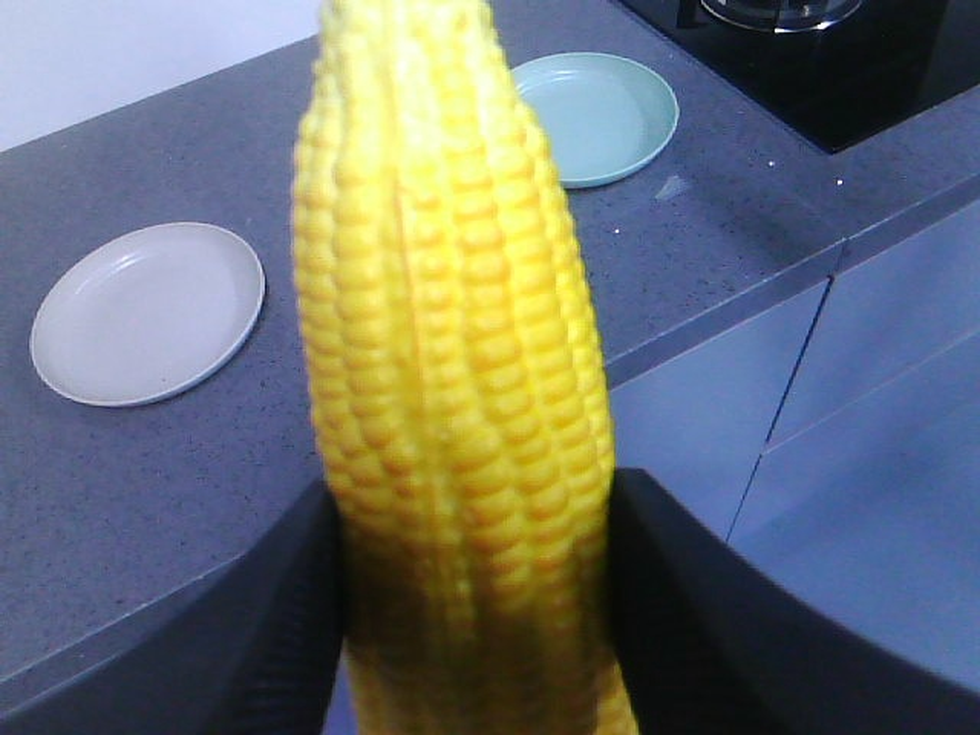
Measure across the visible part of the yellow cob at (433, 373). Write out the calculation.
Real size ≈ 4.1 cm
Edge pixels: (310, 390), (600, 352)
Size in pixels = sqrt((600 - 310)^2 + (390 - 352)^2) = 292 px
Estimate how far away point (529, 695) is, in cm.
10.5
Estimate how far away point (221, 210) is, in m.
0.741
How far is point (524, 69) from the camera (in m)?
0.778
